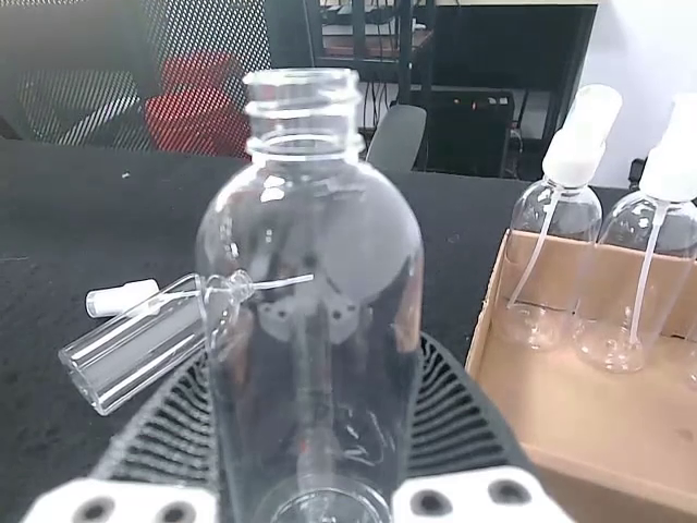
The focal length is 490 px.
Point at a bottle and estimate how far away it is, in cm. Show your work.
Pixel: (560, 207)
Edges: (515, 343), (600, 85)
Size in pixels = sqrt((600 - 515)^2 + (343 - 85)^2) = 272 px
True size ≈ 14.4 cm
Depth = focal length * true size / size in pixels = 490 * 14.4 / 272 = 25.9 cm
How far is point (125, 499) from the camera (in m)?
0.095
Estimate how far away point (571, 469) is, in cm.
17.5
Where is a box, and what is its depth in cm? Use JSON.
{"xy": [608, 438], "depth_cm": 23.6}
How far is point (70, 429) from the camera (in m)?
0.257
